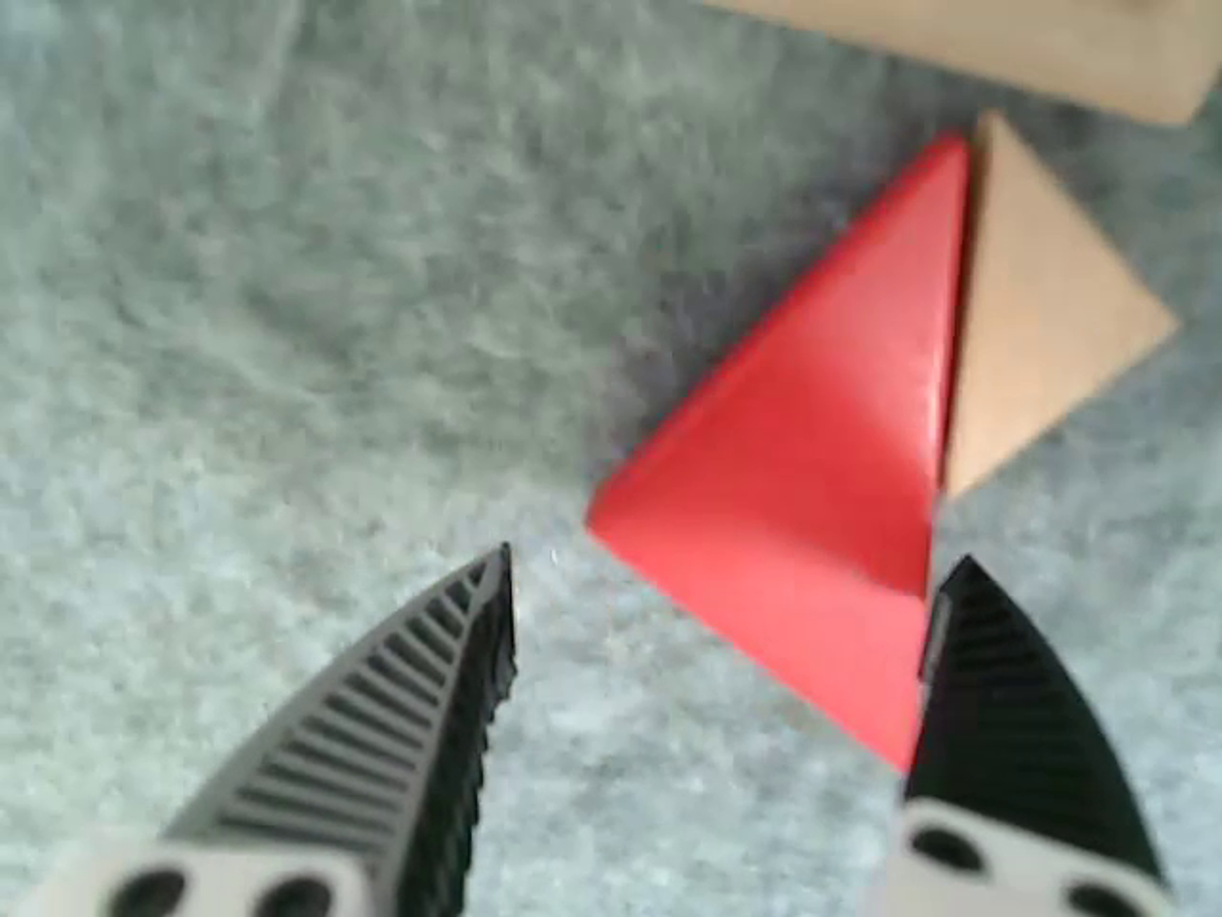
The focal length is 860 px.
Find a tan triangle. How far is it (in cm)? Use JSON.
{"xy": [1039, 344], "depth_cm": 11.4}
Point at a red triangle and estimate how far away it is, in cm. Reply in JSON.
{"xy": [820, 514], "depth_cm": 12.4}
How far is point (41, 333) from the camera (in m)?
0.138
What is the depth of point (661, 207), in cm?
11.8
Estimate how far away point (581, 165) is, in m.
0.117
